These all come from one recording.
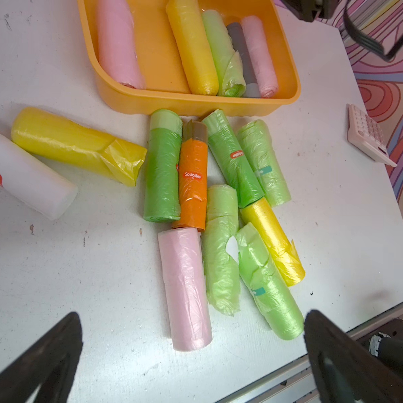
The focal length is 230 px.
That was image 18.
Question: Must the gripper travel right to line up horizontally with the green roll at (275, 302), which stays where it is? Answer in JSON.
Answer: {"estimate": true}

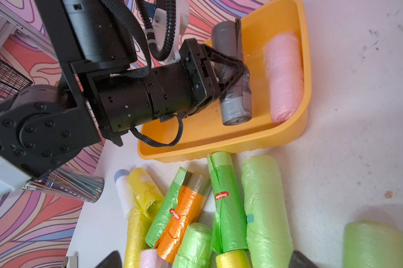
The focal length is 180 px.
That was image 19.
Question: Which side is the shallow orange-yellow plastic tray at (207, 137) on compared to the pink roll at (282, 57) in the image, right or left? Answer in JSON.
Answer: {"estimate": "left"}

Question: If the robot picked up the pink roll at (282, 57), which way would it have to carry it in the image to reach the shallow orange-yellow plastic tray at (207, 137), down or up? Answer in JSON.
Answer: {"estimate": "down"}

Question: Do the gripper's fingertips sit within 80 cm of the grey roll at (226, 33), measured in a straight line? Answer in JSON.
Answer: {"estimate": true}

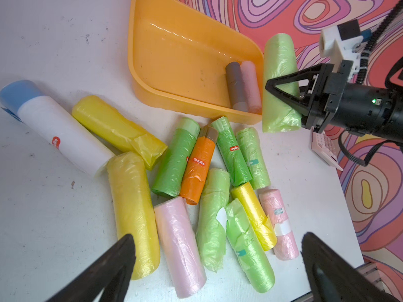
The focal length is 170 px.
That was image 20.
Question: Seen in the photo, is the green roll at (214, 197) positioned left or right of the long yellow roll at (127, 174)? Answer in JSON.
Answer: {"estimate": "right"}

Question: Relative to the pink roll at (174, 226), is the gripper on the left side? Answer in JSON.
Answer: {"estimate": false}

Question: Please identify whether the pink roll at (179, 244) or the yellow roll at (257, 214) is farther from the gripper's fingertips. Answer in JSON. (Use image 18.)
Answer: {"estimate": "yellow roll"}

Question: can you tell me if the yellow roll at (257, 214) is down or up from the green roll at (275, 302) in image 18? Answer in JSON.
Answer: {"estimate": "up"}

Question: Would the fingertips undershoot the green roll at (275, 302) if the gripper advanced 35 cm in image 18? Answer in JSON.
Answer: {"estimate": false}

